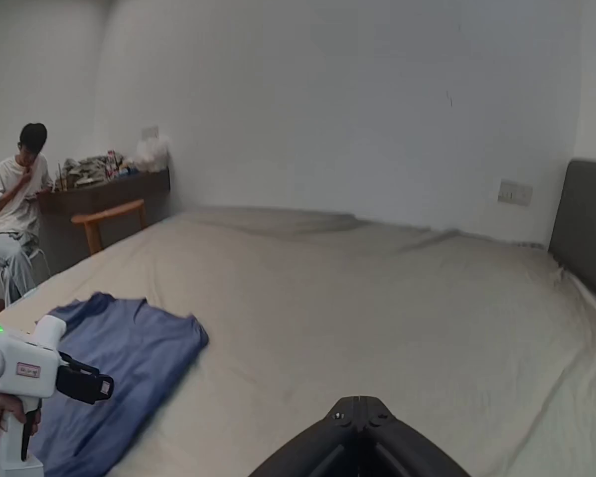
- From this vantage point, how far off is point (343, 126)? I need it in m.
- 1.31 m
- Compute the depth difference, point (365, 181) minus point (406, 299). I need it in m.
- 0.68 m
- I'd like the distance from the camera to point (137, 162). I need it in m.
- 1.65 m
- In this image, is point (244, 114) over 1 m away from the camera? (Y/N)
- Y
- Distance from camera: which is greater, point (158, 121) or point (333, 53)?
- point (158, 121)
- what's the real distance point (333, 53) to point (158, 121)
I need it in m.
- 1.19 m
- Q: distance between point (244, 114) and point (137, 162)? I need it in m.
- 0.78 m
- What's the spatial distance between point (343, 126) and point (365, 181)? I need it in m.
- 0.29 m
